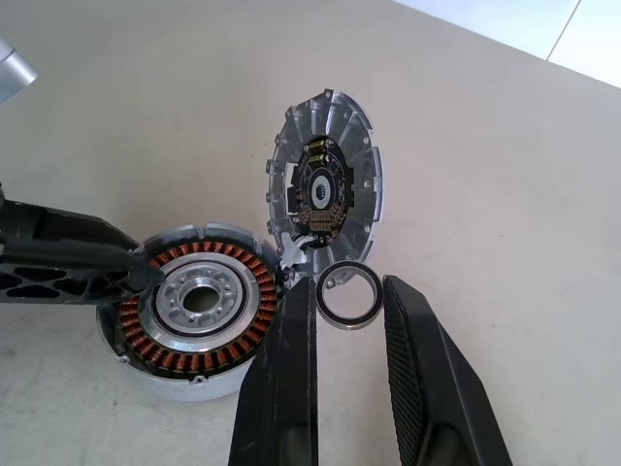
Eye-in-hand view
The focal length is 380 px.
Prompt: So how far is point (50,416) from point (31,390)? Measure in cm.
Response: 1.6 centimetres.

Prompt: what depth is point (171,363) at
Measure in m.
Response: 0.159 metres.

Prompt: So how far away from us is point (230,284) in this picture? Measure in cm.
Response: 18.6 centimetres.

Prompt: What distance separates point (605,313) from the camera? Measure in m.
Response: 0.230 metres.

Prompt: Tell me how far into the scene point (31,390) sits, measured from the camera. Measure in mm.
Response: 164 millimetres.

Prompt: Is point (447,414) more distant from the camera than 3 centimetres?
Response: Yes.

